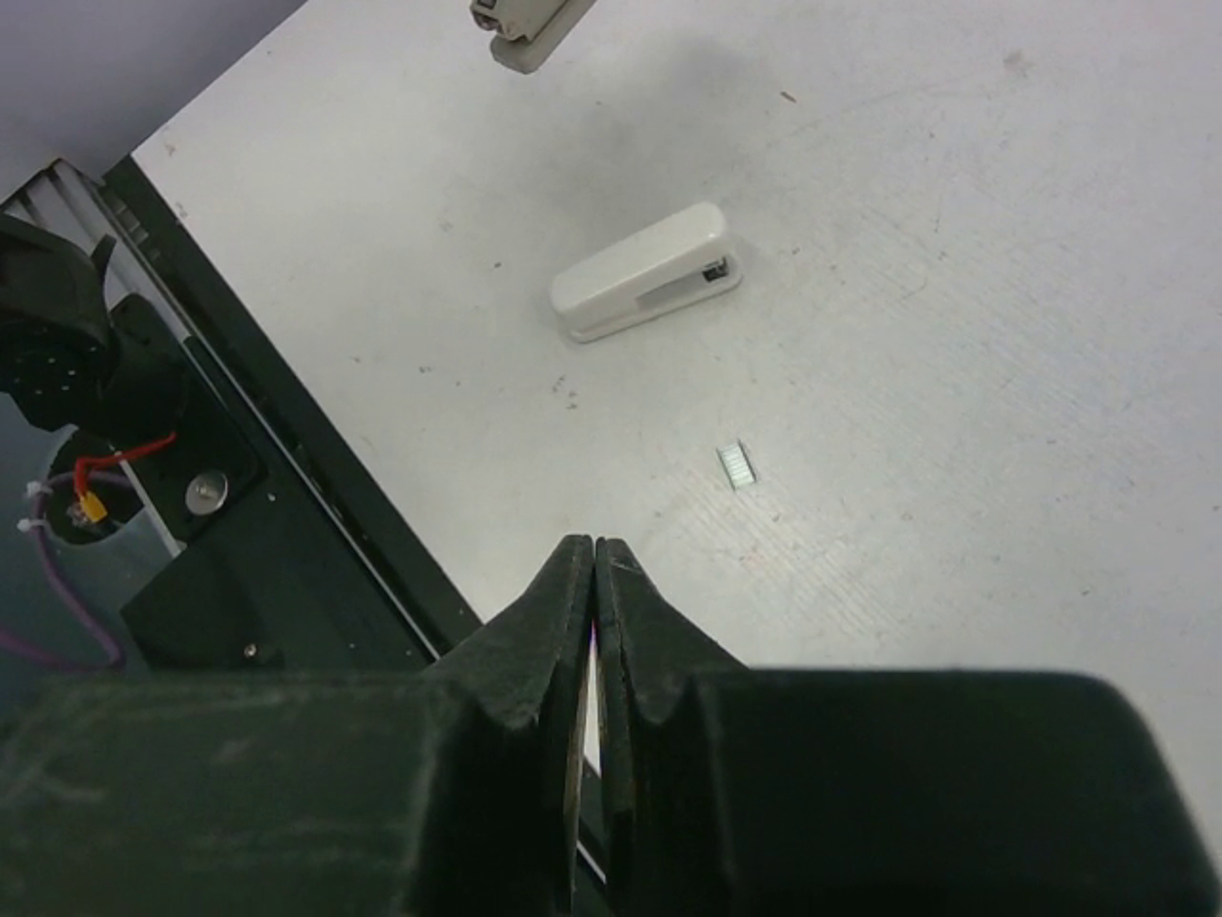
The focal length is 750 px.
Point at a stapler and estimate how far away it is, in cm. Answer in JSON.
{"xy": [646, 272], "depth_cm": 39.4}
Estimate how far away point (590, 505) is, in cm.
40.4
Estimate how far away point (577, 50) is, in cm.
52.0
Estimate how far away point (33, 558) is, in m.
0.490
